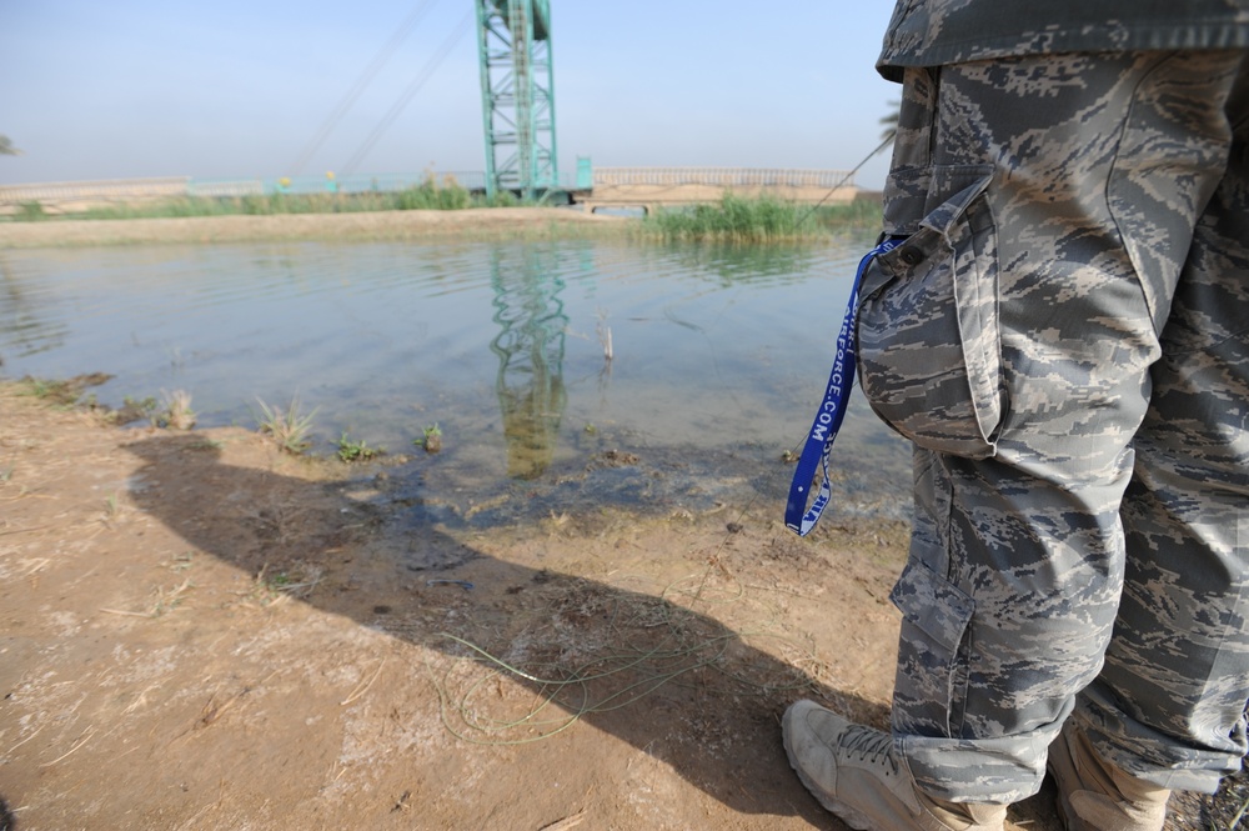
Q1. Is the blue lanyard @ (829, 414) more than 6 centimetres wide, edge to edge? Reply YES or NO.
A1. NO

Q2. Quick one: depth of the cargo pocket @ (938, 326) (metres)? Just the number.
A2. 0.589

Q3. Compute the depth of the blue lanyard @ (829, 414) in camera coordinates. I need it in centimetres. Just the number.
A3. 64.3

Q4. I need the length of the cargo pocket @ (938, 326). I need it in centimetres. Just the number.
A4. 22.0

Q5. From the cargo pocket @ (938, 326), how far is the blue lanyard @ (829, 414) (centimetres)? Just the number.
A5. 11.2

